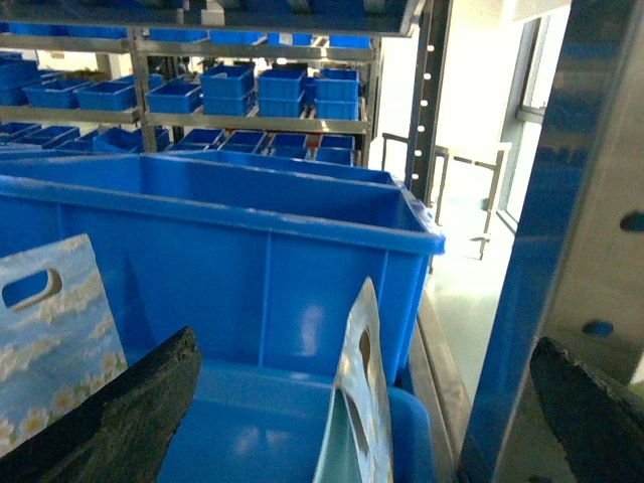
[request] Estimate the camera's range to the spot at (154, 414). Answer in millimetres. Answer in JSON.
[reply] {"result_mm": 78}
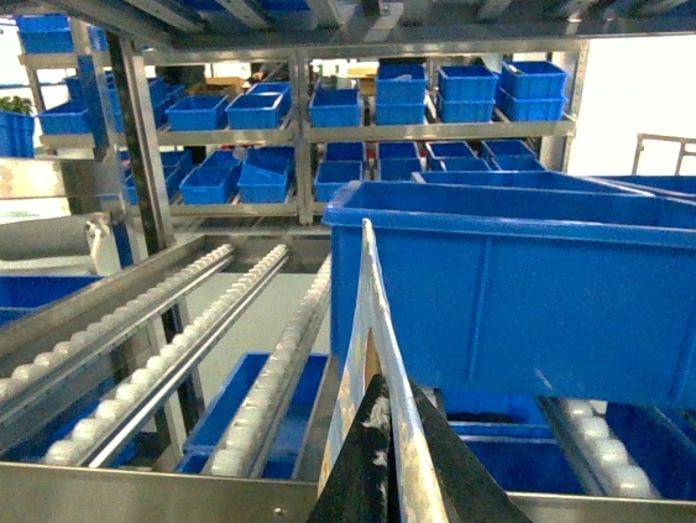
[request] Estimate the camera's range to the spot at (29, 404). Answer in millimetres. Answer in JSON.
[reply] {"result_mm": 569}
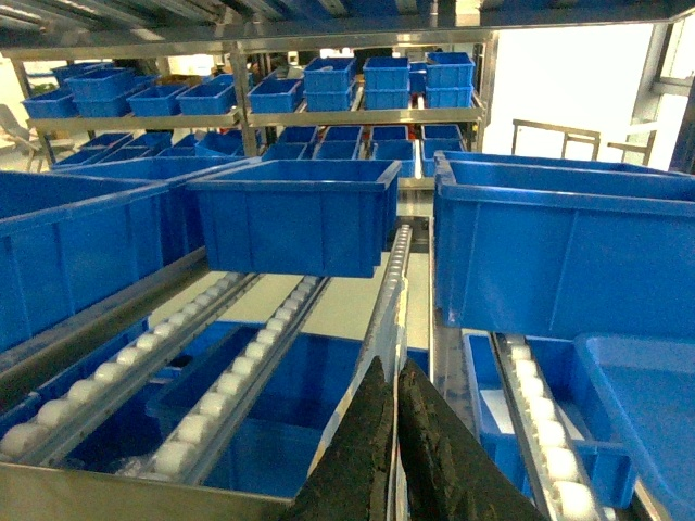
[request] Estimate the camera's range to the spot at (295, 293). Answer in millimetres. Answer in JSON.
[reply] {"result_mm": 692}
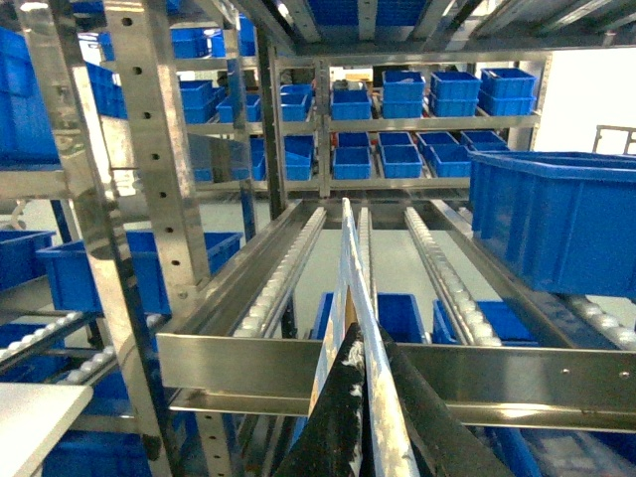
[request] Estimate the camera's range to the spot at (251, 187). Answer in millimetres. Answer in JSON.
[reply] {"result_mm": 1177}
